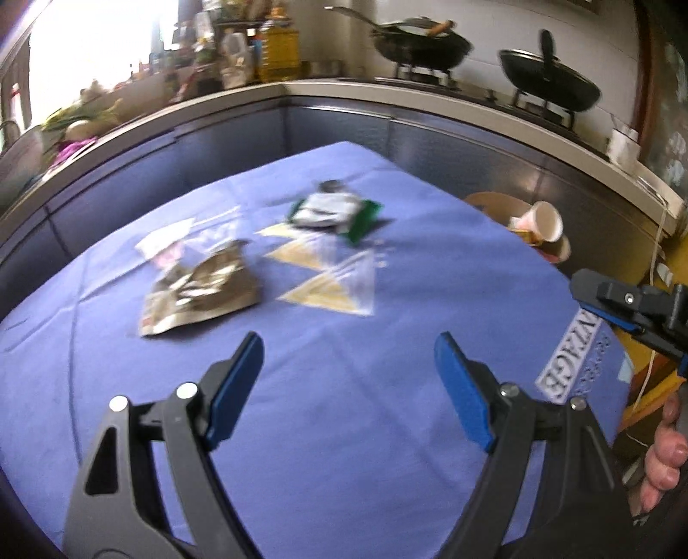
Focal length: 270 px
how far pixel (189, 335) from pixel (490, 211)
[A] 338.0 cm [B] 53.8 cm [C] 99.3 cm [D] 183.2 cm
B
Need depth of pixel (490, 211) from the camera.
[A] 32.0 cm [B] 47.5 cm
B
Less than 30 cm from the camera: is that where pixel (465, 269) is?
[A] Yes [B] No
A
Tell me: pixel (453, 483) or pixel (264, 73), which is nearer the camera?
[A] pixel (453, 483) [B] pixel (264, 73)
A
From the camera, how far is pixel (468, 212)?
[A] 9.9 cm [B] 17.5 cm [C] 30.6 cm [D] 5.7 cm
C
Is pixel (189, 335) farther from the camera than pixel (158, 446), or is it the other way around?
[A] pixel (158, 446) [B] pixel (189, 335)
B
